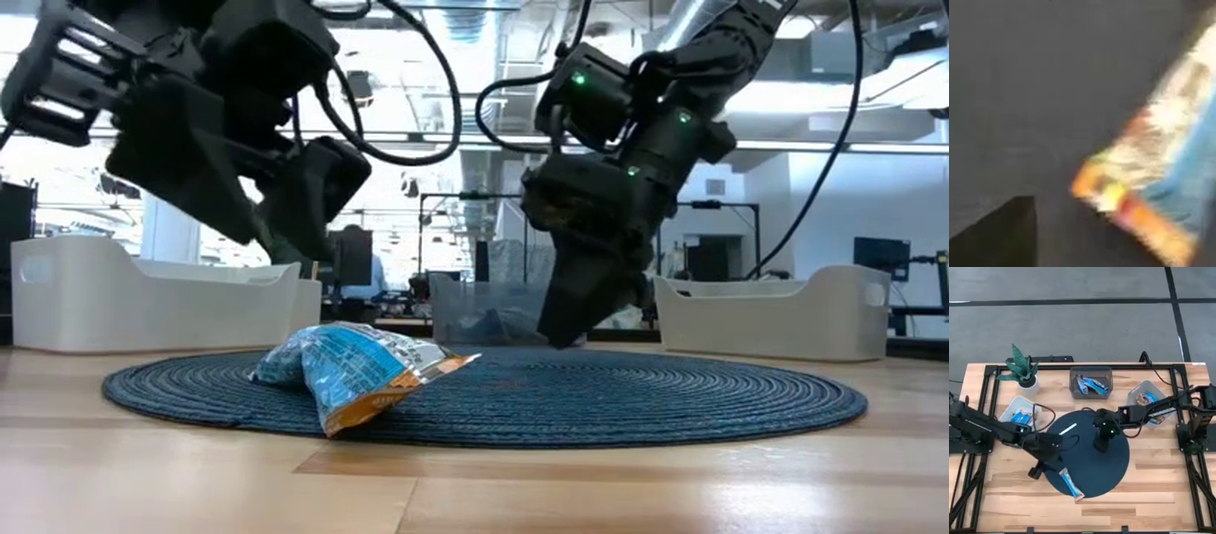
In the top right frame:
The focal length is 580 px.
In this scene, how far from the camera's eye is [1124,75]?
0.194 m

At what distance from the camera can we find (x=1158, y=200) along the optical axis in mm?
163

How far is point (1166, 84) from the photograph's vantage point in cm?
17.4

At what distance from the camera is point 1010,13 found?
0.202 metres

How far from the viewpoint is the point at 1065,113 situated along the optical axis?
18.8cm

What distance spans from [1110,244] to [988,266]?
3.93 inches

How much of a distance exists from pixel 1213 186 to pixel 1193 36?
55 mm

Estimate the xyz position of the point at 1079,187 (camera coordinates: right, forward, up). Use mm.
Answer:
(-1, 162, -15)

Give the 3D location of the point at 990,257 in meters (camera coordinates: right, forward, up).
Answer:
(-0.012, 0.079, -0.017)

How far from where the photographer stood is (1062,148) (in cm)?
18.4

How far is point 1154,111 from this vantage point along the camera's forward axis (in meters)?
0.167

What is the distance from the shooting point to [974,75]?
0.192 m

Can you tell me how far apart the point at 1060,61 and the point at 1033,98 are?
16 millimetres

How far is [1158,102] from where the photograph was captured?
17.1 cm

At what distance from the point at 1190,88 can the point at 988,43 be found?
0.071 m

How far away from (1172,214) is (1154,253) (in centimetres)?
1.5

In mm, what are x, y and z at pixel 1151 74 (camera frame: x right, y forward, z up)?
(23, 194, 20)
